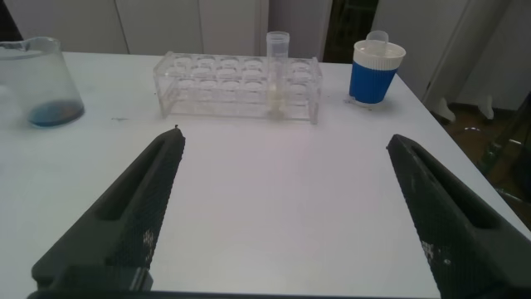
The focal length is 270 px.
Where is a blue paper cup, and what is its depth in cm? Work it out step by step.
Location: (375, 67)
Edge pixels: (352, 71), (393, 76)
Size in the image = √((393 - 352)² + (76 - 71)²) = 41 px
Physical size ≈ 6.3 cm
Depth = focal length × physical size / size in the image = 270 × 6.3 / 41 = 41.5 cm
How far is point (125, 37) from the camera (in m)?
1.364
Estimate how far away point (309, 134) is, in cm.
39.4
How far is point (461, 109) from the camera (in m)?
1.846
